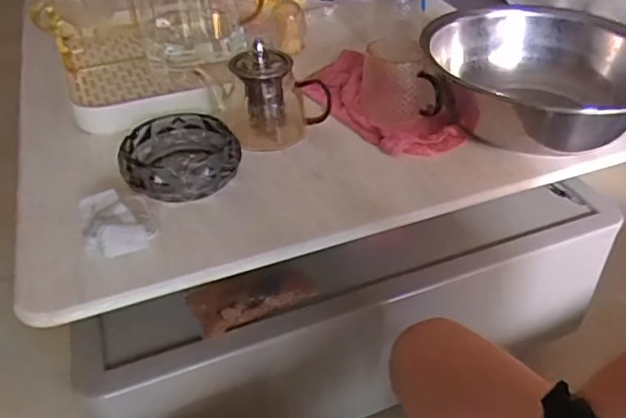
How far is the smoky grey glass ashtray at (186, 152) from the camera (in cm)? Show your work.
Endpoints: (117, 158), (241, 158)
Physical size ≈ 14.0 cm
Size in the image = 241 - 117 = 124 px
Focal length ≈ 560 px
Depth = focal length × physical size / size in the image = 560 × 14.0 / 124 = 63.2 cm
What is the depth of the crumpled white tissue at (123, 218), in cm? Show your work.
Endpoints: (82, 229), (158, 229)
Physical size ≈ 7.3 cm
Size in the image = 158 - 82 = 76 px
Depth = focal length × physical size / size in the image = 560 × 7.3 / 76 = 53.8 cm
